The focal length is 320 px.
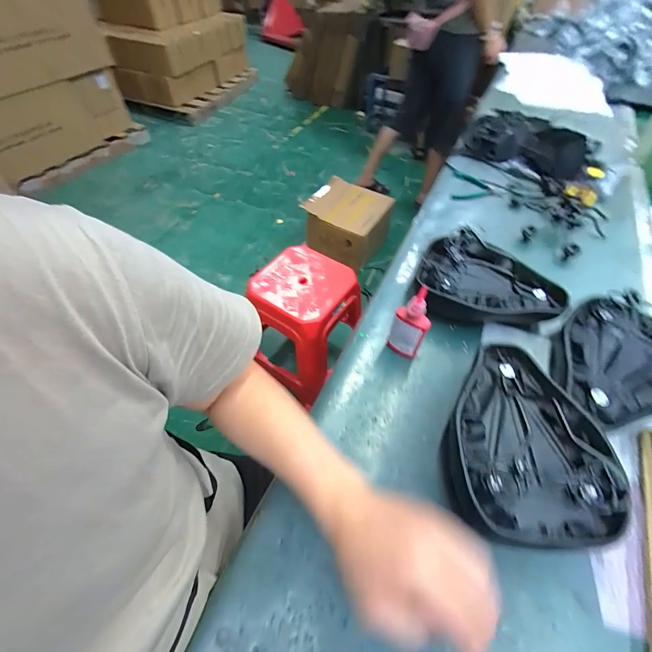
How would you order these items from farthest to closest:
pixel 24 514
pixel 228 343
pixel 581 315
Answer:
1. pixel 581 315
2. pixel 228 343
3. pixel 24 514

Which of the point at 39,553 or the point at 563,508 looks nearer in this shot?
the point at 39,553

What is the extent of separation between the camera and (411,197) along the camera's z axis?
227.7cm

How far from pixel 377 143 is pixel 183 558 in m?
2.428

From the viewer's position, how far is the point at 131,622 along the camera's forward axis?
258mm

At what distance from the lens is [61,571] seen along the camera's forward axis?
0.175 metres

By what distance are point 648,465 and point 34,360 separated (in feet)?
2.263

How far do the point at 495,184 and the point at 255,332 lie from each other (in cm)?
93.5

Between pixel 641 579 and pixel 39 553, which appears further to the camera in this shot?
pixel 641 579

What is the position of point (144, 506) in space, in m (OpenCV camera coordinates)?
(-0.132, 0.131, 0.231)

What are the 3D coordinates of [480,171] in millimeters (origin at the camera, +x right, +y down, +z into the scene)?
(476, -474, 978)

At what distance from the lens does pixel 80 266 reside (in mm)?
173

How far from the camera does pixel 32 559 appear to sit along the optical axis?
0.162 meters

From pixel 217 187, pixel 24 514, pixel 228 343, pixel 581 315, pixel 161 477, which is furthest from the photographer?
pixel 217 187

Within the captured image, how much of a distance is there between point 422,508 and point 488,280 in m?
0.464

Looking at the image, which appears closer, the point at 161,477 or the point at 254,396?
the point at 161,477

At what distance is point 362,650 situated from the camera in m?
0.339

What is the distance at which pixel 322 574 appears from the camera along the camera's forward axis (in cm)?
37.3

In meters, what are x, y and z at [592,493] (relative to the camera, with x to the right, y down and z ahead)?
(0.305, 0.192, 0.364)

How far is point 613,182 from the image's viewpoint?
87.9 cm

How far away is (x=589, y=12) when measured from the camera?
172.4 centimetres

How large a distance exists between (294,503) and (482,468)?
242mm

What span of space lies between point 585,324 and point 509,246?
1.116 ft
